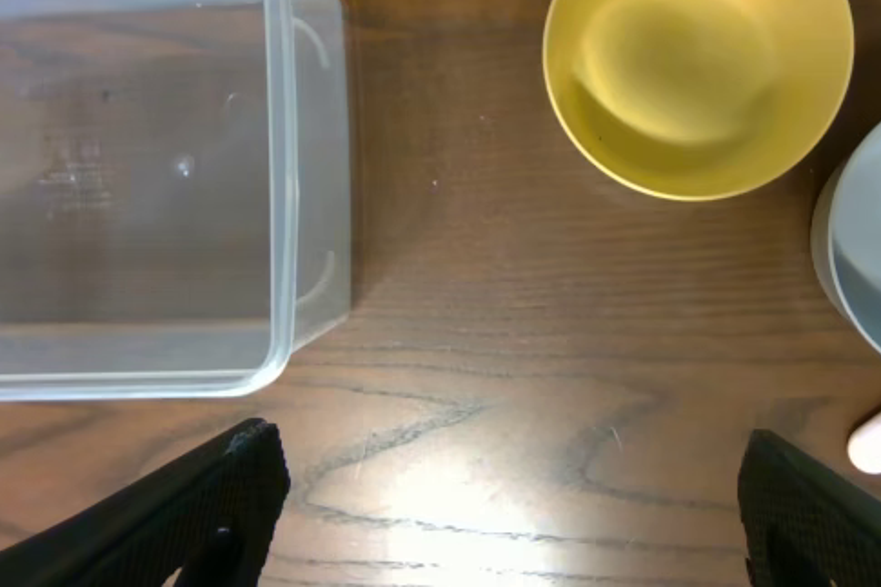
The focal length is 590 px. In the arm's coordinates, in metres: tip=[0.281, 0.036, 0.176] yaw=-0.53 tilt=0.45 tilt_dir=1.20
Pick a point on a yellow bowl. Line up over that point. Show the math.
Yellow bowl: at (700, 22)
Spot straight below the gripper: (536, 334)
Error right in the picture ~ 0.075 m
Error up in the picture ~ 0.146 m
Picture right, in the arm's axes = (cos(yaw), sin(yaw)) = (cos(-0.53), sin(-0.53)) = (0.863, -0.506)
Picture up, in the arm's axes = (-sin(yaw), cos(yaw)) = (0.506, 0.863)
Move = error right * picture right + error up * picture up = 0.075 * (0.863, -0.506) + 0.146 * (0.506, 0.863) = (0.139, 0.088) m
Goal = tip + move = (0.281, 0.036) + (0.139, 0.088) = (0.420, 0.124) m
Distance to move = sqrt(0.139**2 + 0.088**2) = 0.165 m
Lined up to begin with (within 0.02 m)? 0.165 >= 0.02, so no
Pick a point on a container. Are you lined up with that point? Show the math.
Container: at (138, 144)
Spot straight below the gripper: (536, 334)
Error right in the picture ~ -0.200 m
Error up in the picture ~ 0.094 m
Picture right, in the arm's axes = (cos(yaw), sin(yaw)) = (cos(-0.53), sin(-0.53)) = (0.863, -0.506)
Picture up, in the arm's axes = (-sin(yaw), cos(yaw)) = (0.506, 0.863)
Move = error right * picture right + error up * picture up = -0.200 * (0.863, -0.506) + 0.094 * (0.506, 0.863) = (-0.125, 0.182) m
Goal = tip + move = (0.281, 0.036) + (-0.125, 0.182) = (0.156, 0.218) m
Distance to move = sqrt((-0.125)**2 + 0.182**2) = 0.221 m
Lined up (within 0.02 m)? 0.221 >= 0.02, so no
